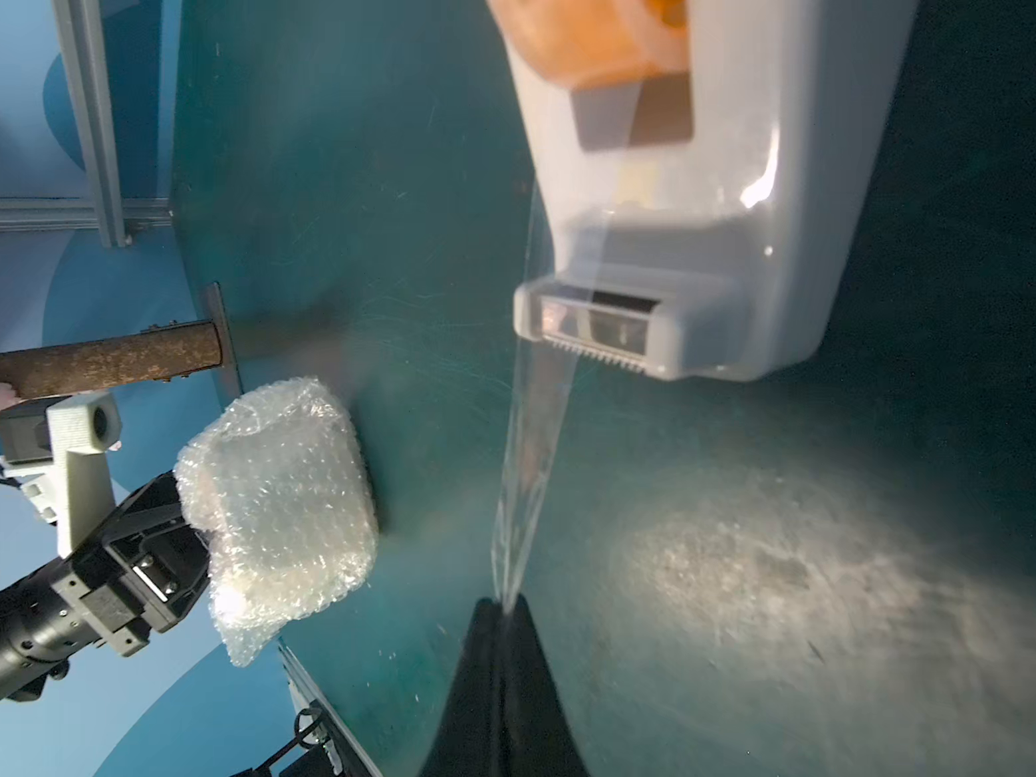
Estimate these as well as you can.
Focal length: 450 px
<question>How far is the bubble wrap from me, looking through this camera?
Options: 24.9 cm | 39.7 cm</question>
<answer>24.9 cm</answer>
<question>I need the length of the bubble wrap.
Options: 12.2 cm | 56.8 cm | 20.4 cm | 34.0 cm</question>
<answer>12.2 cm</answer>
